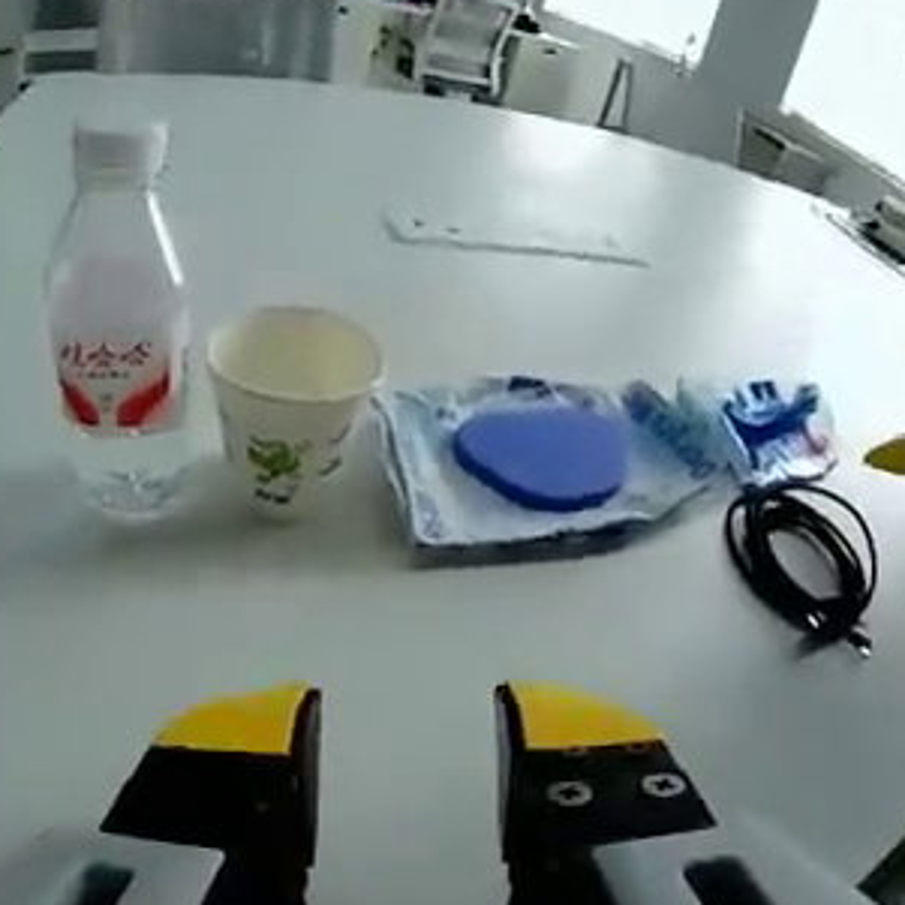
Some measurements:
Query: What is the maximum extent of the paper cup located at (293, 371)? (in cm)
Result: I'd say 9.2 cm.
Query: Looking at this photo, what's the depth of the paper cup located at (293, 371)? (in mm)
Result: It's about 290 mm away.
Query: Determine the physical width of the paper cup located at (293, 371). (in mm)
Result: Maybe 56 mm.
